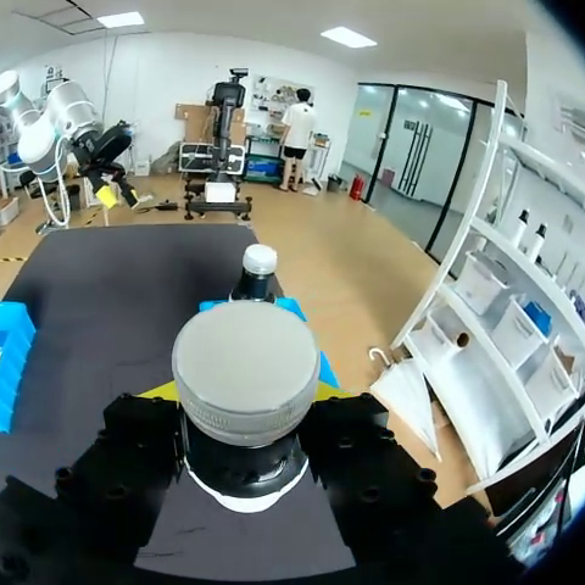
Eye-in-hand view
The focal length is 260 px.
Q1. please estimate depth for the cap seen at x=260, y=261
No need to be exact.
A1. 30 centimetres

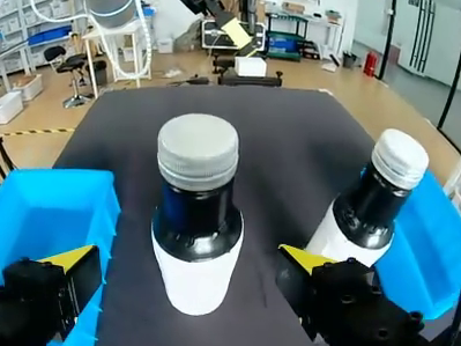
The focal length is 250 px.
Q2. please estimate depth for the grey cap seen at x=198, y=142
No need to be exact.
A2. 11 centimetres

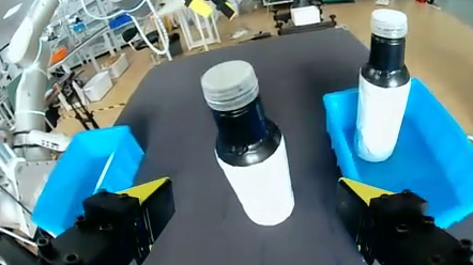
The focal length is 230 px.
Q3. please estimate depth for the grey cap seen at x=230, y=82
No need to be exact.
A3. 15 centimetres

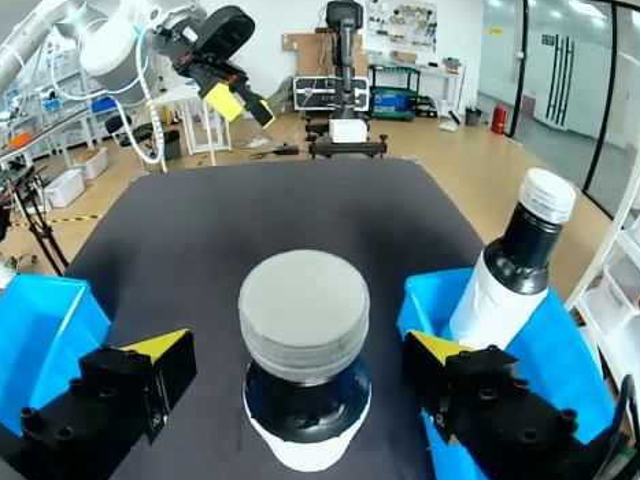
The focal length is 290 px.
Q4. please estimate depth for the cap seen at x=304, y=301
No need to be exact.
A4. 8 centimetres

